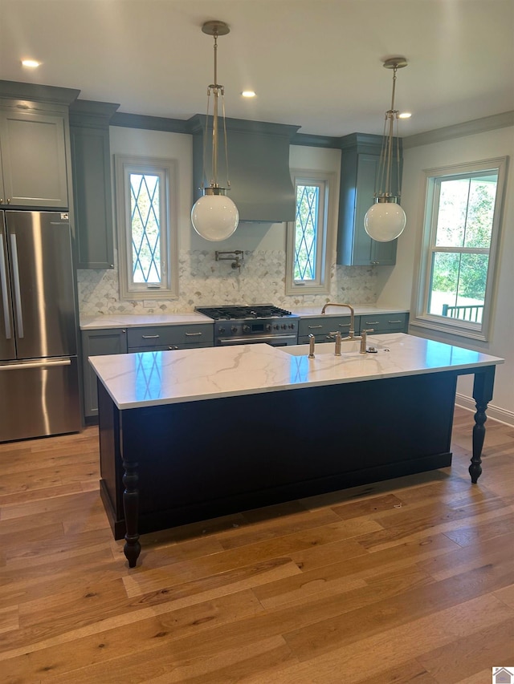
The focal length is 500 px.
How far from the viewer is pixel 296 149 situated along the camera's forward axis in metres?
5.19

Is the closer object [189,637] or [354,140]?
[189,637]

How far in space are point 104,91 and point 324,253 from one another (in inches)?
109

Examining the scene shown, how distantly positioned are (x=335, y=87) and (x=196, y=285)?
221cm

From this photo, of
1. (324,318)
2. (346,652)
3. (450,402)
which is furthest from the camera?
(324,318)

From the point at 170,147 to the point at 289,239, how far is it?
1501 millimetres

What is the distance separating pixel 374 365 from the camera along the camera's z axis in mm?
2938

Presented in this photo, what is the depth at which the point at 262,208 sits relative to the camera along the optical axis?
4.70 meters

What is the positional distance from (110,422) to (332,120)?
11.1ft

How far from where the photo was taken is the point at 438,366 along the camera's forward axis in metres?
2.95

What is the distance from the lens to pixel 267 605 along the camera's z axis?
2215 mm

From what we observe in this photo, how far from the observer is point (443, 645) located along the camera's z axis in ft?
6.59

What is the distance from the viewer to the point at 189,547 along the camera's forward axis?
2605mm

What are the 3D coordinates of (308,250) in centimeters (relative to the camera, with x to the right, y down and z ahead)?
(57, -101, 556)

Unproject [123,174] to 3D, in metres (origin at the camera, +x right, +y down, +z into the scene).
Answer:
(-1.21, -1.52, 4.56)

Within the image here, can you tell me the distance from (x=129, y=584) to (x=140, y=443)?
0.65 m

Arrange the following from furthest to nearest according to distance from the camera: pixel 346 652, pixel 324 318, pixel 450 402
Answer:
1. pixel 324 318
2. pixel 450 402
3. pixel 346 652

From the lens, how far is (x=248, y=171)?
15.2 ft

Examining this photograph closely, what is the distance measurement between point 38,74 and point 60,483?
8.88 ft

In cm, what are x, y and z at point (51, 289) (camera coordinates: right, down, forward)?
(-155, -40, 381)

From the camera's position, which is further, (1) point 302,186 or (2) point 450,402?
(1) point 302,186

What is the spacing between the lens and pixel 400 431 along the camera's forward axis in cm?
331

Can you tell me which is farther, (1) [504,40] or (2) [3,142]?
(2) [3,142]
